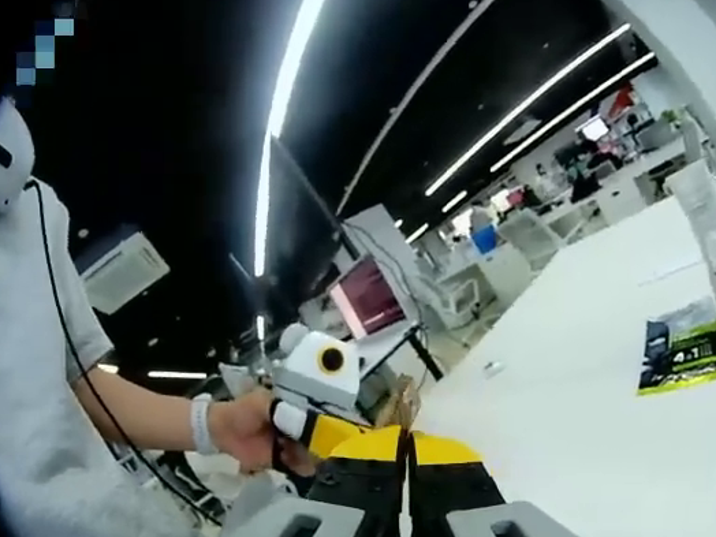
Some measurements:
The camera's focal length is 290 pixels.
Q: Estimate how far pixel <503, 298> lies from pixel <424, 237> in the physical scene. Report lengths in feet. A rough figure will do. Spell it out.
A: nine feet
Q: which of pixel <566, 421> and pixel <424, 237> does the camera see from farther away
A: pixel <424, 237>
Q: Find the distance between pixel <436, 115> and the camera. Report lengths in feet. A rough figure will do. Spell it out.
A: eleven feet
Q: What's the distance from my viewpoint to pixel <548, 237>, in feet? A rough figure will do. Spell it out.
A: five feet
Q: Which one's further back, pixel <375, 187> or pixel <503, 298>?
A: pixel <375, 187>
Q: Next, the distance between pixel <403, 63> and pixel <566, 421>. Report lengths in feet. A rough figure will do. Spell it out.
A: ten feet
Q: Where along the depth axis is pixel <403, 63>, counting from the camera, in feet? A rough figure will do. Spell it out.
A: seven feet
